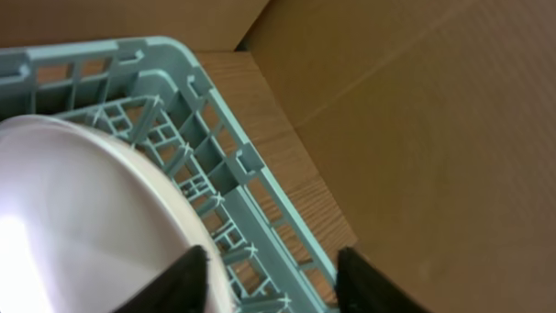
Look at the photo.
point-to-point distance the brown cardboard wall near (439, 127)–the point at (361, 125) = 0.100 m.
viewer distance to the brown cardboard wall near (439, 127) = 0.361 m.
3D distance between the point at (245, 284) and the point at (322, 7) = 0.374 m.
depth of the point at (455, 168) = 0.361 m.
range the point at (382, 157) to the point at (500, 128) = 0.138 m.
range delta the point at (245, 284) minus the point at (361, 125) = -0.102 m.
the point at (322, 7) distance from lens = 0.417 m.
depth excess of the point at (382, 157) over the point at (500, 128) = 0.096 m.
